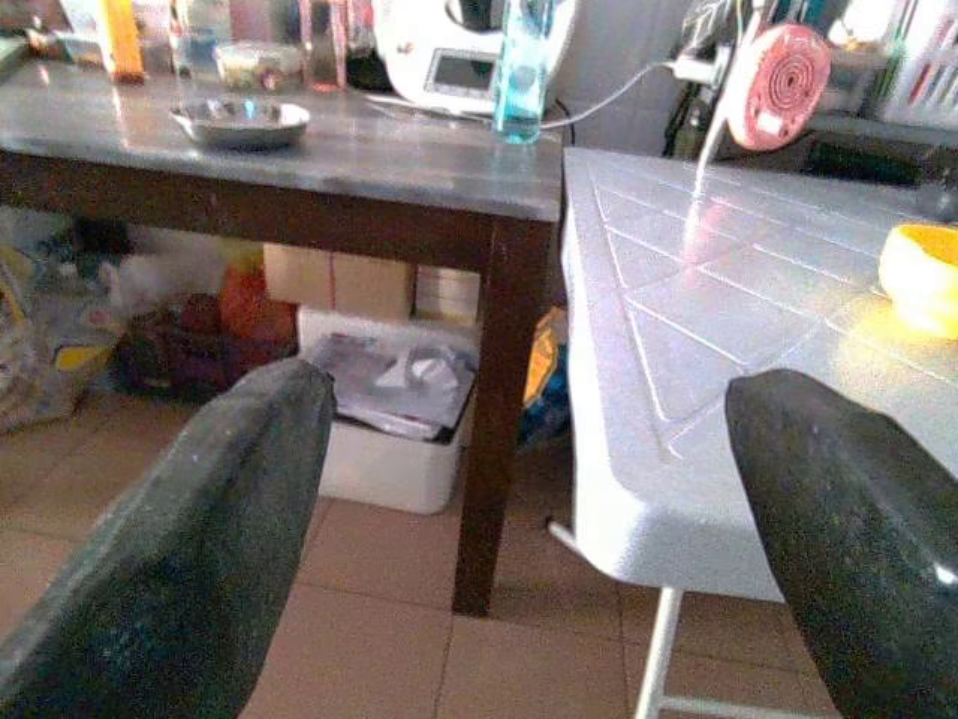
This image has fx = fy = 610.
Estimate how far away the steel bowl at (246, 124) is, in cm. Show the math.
True size: about 13.5 cm
Edge pixels: (178, 124), (307, 124)
Size in pixels = 307 - 178 = 129 px
Depth = focal length * true size / size in pixels = 610 * 13.5 / 129 = 63.8 cm
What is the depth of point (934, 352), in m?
0.376
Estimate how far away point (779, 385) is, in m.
0.090
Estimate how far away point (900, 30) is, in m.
0.833
